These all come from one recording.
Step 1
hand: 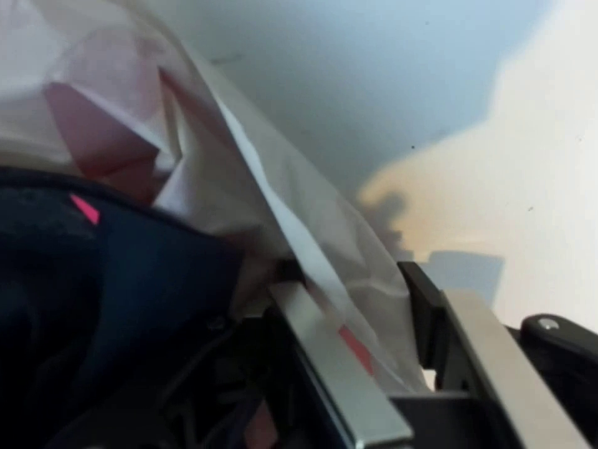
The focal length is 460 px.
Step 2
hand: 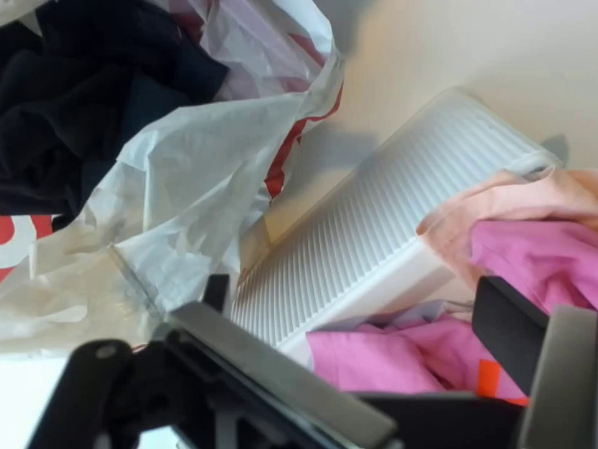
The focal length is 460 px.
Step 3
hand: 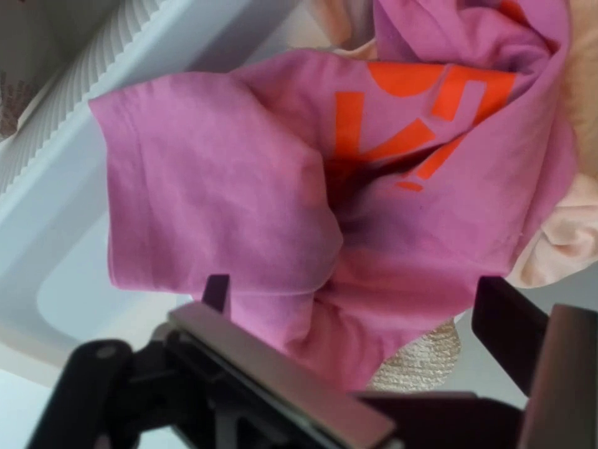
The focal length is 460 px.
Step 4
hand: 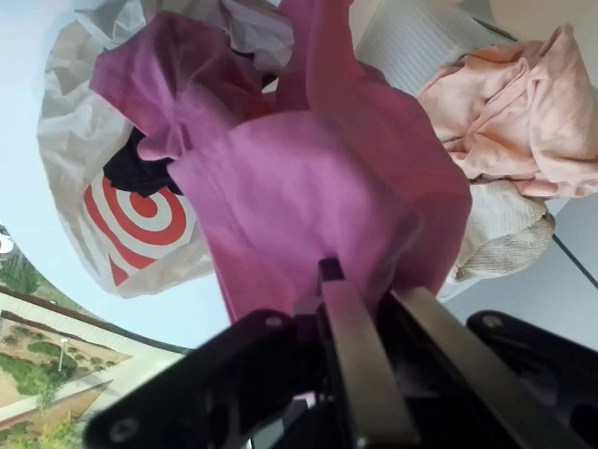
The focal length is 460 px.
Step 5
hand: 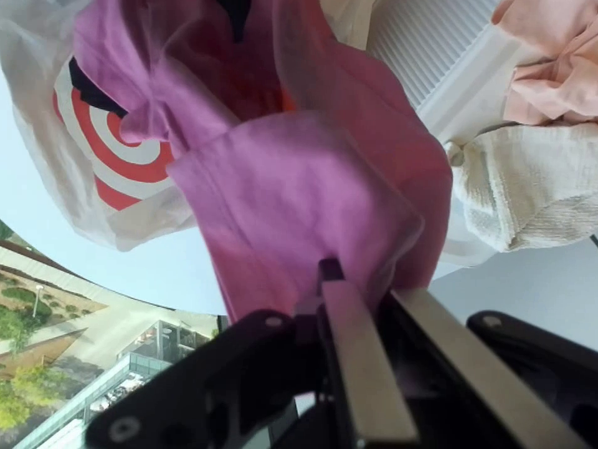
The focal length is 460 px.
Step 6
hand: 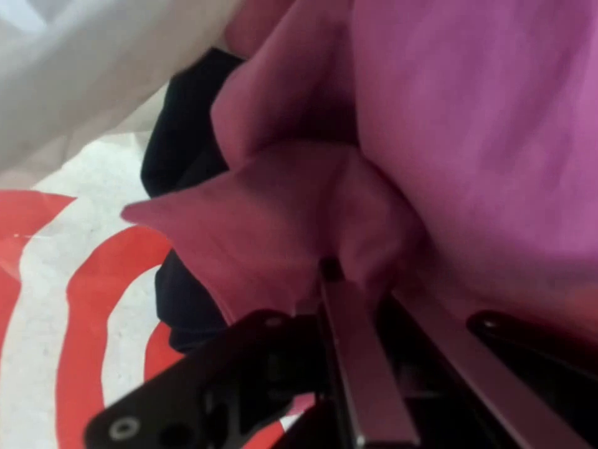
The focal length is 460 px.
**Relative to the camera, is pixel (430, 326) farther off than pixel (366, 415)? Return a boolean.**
true

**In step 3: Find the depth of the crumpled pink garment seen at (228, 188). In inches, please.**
7.1 in.

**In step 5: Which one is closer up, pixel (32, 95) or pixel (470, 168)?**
It's pixel (32, 95).

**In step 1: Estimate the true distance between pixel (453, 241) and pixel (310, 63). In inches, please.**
That's roughly 3.5 in.

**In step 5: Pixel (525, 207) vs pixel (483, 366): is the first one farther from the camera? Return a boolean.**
true

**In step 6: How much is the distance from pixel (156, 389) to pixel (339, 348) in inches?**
They're about 1.5 in apart.

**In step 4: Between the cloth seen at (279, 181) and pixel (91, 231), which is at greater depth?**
Farther: pixel (91, 231)

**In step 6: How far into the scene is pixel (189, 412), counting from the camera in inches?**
Depth: 3.3 in.

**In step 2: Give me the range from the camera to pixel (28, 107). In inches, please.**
12.0 in.

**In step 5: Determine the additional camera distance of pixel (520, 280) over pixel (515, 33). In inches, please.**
Around 34.7 in, I think.

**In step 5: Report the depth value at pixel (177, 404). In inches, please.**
3.4 in.

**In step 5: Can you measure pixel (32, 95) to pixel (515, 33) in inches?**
approx 14.8 in

